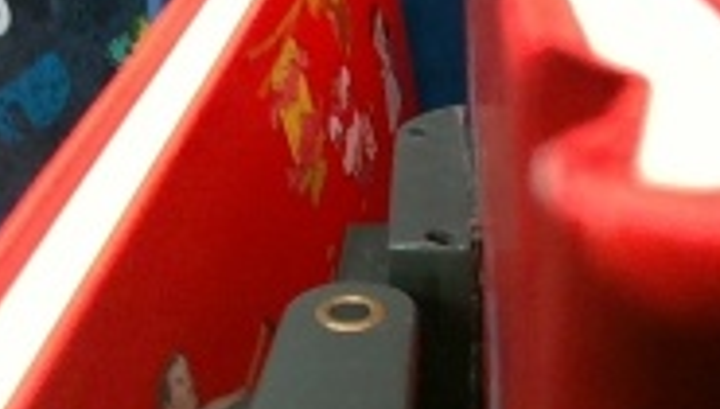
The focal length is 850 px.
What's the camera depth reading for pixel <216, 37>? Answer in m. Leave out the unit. 0.104
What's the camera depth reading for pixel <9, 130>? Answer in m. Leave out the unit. 0.181
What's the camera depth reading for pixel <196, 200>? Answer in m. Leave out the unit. 0.087
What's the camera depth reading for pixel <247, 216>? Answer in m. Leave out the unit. 0.103
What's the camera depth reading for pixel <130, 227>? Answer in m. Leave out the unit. 0.077
